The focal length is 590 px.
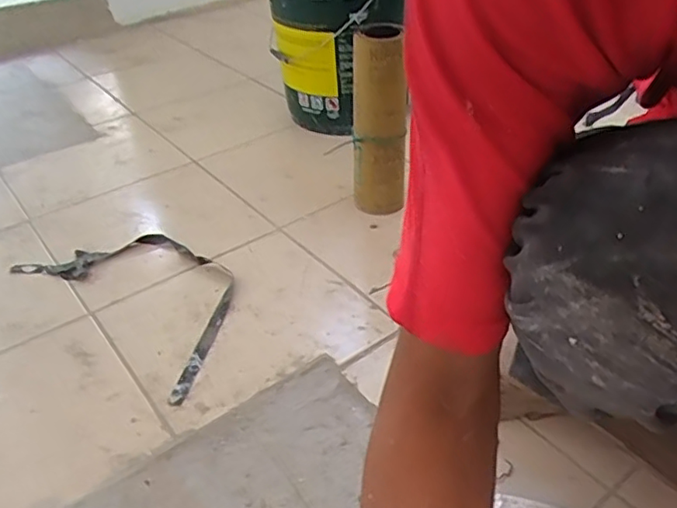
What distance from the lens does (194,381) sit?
0.72 meters

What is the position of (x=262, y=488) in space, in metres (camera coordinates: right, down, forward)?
(-0.075, 0.235, 0.600)

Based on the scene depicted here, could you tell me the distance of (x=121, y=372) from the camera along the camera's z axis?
0.73 meters

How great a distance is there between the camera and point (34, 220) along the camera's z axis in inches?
41.26

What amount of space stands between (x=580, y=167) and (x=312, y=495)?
0.46 metres

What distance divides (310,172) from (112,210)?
354 millimetres

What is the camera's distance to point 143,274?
895 mm

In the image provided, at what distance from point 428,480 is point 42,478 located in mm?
481

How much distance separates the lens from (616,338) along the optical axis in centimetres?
21.8

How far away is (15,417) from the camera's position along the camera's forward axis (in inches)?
27.40

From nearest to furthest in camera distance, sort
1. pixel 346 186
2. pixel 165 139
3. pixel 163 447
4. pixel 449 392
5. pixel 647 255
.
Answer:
pixel 647 255 → pixel 449 392 → pixel 163 447 → pixel 346 186 → pixel 165 139

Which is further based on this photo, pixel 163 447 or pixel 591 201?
pixel 163 447

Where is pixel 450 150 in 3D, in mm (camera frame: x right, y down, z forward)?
(53, -49, 279)

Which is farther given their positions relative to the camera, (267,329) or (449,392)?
(267,329)

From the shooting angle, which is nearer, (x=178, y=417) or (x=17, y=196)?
(x=178, y=417)

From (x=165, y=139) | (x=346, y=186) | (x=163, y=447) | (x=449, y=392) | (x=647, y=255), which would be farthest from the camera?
(x=165, y=139)

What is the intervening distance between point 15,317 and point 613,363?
816mm

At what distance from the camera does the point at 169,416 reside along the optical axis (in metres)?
0.68

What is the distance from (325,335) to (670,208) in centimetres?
58.2

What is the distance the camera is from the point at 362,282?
32.93 inches

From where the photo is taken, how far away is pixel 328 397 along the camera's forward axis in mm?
688

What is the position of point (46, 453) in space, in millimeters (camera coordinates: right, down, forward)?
(-312, 213, 656)

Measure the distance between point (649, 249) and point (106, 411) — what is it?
64.2 centimetres
